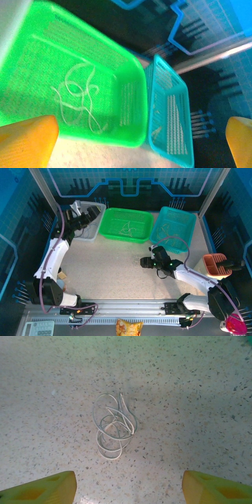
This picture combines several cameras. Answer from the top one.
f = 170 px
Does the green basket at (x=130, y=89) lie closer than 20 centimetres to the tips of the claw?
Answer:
no
